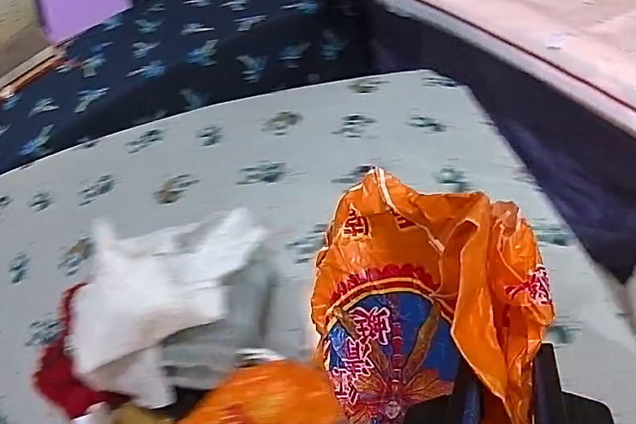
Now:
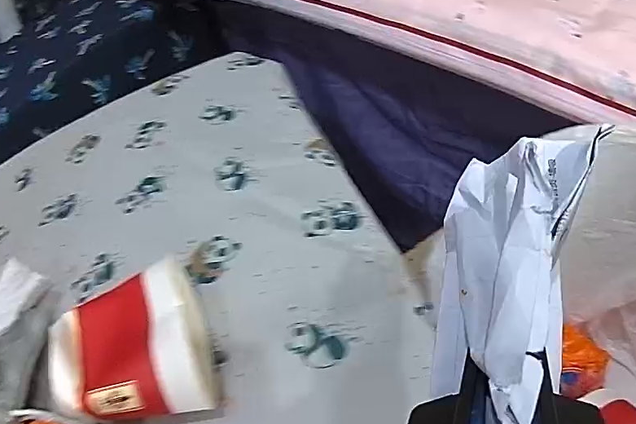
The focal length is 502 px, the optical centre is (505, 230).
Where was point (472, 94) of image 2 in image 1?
[611, 147]
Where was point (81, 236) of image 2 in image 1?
[294, 203]
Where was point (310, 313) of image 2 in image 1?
hidden
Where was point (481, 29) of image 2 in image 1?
out of view
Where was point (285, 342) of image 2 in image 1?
hidden
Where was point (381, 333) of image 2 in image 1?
[595, 328]
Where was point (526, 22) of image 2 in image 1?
out of view
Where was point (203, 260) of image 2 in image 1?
hidden
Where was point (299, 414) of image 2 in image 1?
hidden
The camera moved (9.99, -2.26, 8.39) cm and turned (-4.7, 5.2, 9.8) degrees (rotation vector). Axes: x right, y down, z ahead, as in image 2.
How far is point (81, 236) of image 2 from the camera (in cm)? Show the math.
Match in image 1: (294, 203)
Lens distortion: too large to triangulate
Depth ~ 25.4 cm
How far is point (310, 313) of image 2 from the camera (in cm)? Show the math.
Match in image 1: hidden, so can't triangulate
Depth ~ 24.6 cm
